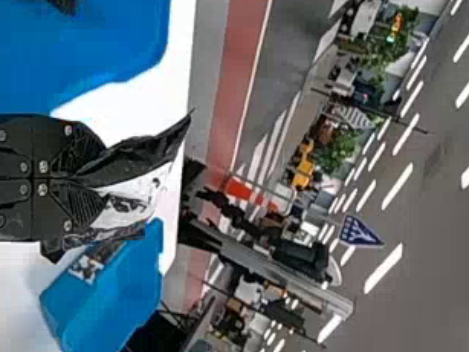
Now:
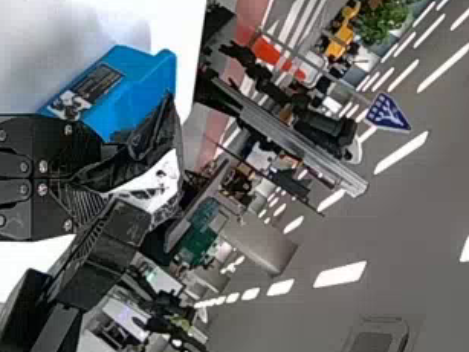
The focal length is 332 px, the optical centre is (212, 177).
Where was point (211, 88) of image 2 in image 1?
[191, 229]
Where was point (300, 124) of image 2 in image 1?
[277, 254]
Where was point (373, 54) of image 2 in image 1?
[336, 179]
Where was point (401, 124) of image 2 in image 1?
[373, 241]
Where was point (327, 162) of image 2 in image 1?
[310, 287]
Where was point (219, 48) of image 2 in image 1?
[195, 194]
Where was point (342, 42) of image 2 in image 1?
[305, 173]
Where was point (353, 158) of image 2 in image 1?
[334, 280]
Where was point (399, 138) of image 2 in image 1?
[378, 254]
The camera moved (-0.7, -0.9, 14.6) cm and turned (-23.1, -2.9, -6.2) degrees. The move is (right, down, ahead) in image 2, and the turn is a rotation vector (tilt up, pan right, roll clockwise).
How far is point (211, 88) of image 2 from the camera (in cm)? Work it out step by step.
In image 1: (191, 229)
Lens distortion: small
Corrected for the turn = (191, 229) rotated by (23.1, 2.9, 6.2) degrees = (210, 92)
Shift in y = 92 - 88 = 4 px, too small to triangulate
Depth by eye ≈ 201.2 cm
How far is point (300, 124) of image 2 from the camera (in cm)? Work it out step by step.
In image 1: (277, 254)
Lens distortion: small
Corrected for the turn = (277, 254) rotated by (23.1, 2.9, 6.2) degrees = (292, 126)
Shift in x = 292 - 300 = -8 px, too small to triangulate
Depth by eye ≈ 191.0 cm
